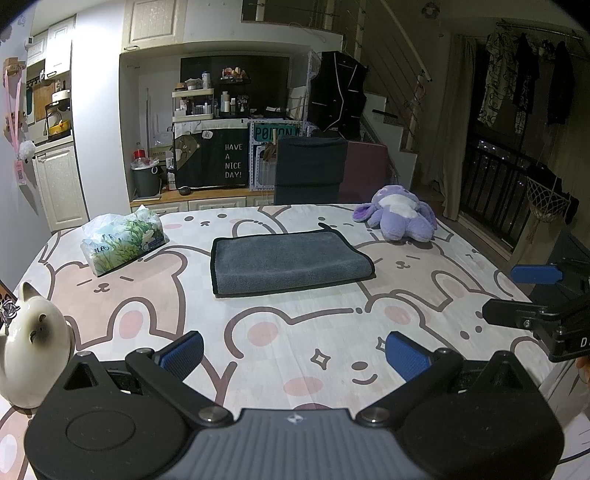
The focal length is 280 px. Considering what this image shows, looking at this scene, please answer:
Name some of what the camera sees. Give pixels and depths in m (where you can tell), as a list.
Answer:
- tissue pack [123,239]: 0.467 m
- grey towel [288,260]: 0.530 m
- purple plush [396,213]: 0.644 m
- cat figurine [31,344]
- table [295,324]: 0.414 m

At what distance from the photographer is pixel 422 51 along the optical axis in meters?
1.933

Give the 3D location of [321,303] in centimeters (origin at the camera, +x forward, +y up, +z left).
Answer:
(45.6, -5.7, -4.6)

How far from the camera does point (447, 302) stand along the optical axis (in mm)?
480

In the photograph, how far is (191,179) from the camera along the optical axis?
6.817ft

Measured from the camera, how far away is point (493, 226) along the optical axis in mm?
2376

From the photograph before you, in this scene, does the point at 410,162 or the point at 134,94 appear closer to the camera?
the point at 134,94

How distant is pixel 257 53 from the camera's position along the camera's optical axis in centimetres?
181.3

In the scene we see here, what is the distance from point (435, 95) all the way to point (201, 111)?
2415mm

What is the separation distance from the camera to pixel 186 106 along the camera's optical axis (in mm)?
1751

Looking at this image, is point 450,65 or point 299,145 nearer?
point 299,145

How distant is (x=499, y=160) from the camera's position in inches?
82.96

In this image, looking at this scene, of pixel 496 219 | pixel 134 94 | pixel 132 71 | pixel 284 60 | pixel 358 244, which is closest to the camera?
pixel 358 244

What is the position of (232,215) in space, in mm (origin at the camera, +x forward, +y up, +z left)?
(698, 140, 159)

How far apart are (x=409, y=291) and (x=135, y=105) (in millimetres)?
2474

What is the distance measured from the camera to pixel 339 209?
78.3 cm

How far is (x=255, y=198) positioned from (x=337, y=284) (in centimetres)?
187.5

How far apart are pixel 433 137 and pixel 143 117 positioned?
3003 mm
